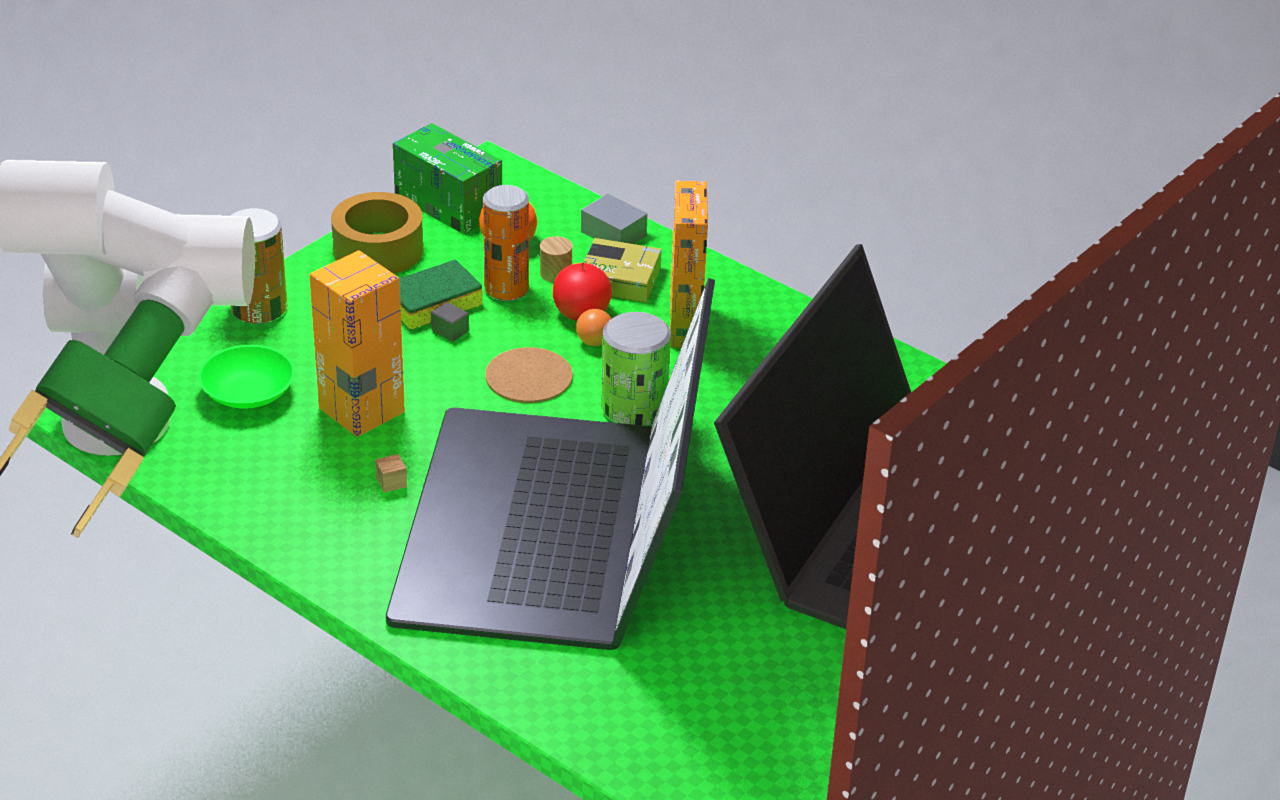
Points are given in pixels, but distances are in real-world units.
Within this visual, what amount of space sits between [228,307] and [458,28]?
2034mm

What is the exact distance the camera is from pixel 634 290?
9.089 feet

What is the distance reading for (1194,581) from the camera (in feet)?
8.030

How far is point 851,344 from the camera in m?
2.490

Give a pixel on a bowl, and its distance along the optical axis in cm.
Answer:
[246,375], 263.8 cm

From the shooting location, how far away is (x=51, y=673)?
3237 mm

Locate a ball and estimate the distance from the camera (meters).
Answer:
(592,326), 2.678 meters

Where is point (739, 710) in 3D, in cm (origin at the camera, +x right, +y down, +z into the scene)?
(9.5, 29.8, 225.7)

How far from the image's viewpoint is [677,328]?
2692mm

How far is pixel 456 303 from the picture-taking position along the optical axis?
2737 mm

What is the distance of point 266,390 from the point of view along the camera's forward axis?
261.8 cm

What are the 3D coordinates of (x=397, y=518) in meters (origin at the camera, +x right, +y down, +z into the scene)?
(-0.254, 0.124, 2.461)

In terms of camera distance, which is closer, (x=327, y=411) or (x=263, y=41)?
(x=327, y=411)

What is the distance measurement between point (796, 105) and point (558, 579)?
7.430 feet

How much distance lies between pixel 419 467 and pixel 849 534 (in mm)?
467

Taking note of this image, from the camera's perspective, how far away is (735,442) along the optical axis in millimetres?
2292

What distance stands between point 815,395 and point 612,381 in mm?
251

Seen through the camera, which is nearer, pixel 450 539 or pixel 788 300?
pixel 450 539

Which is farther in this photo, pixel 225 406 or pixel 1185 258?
pixel 225 406
